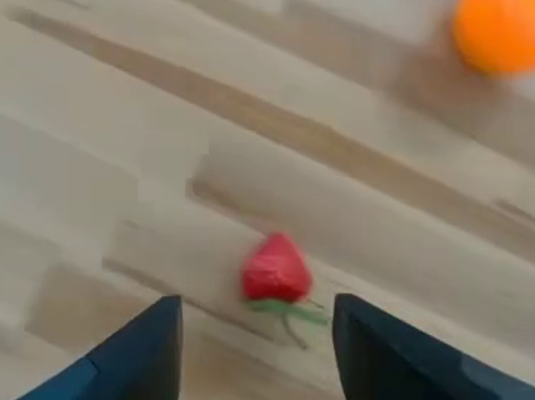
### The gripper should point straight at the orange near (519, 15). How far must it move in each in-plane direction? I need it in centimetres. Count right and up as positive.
(+11.8, +7.2)

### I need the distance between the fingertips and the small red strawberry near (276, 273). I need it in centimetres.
10.9

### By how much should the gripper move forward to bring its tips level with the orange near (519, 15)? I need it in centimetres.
12.7

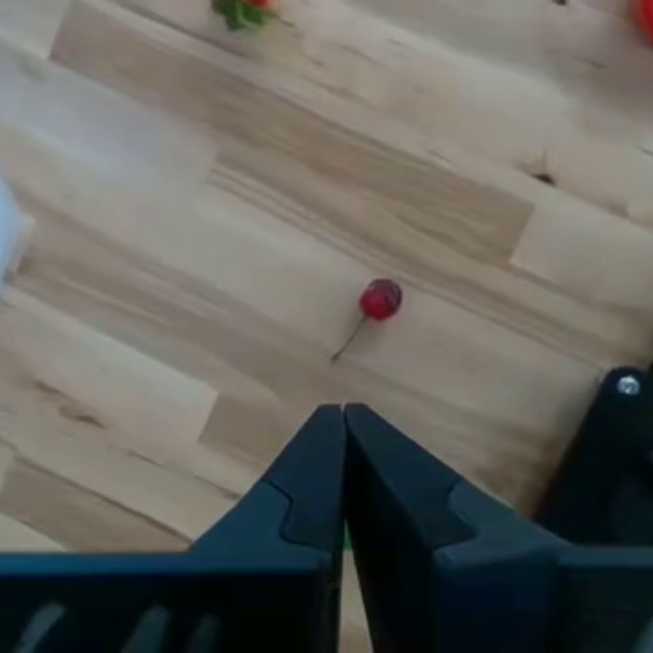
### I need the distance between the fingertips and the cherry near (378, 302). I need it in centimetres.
20.4

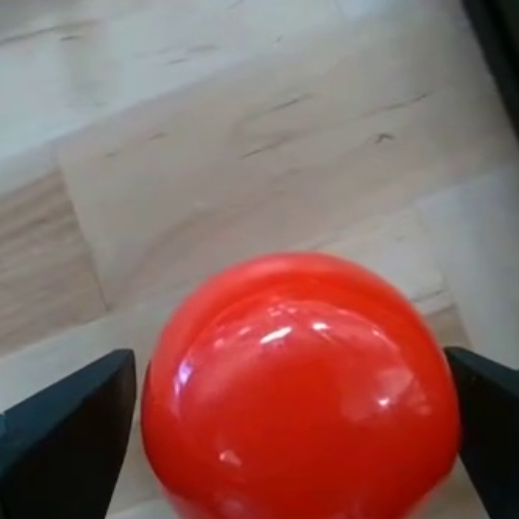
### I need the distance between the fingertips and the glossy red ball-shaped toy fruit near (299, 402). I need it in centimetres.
3.0

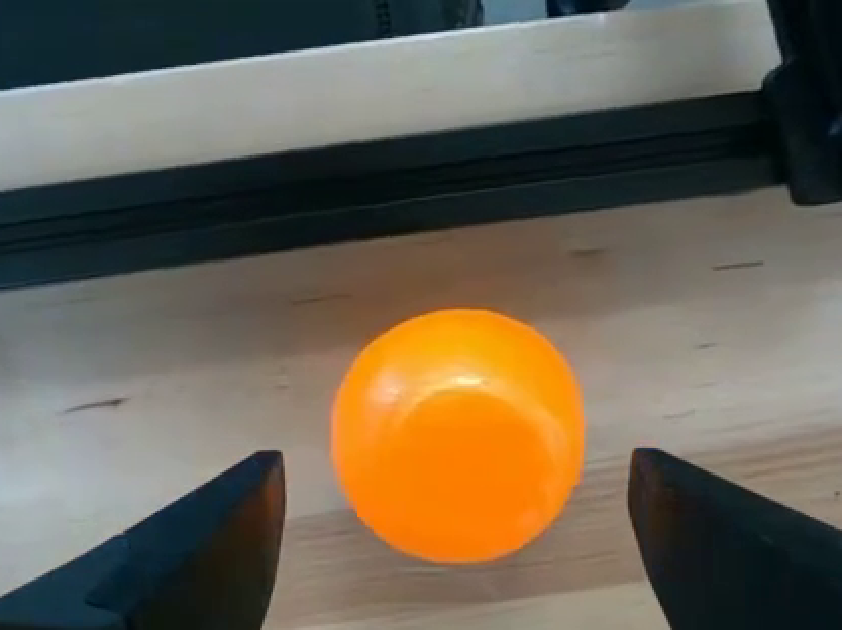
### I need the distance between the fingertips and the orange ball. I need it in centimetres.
1.1

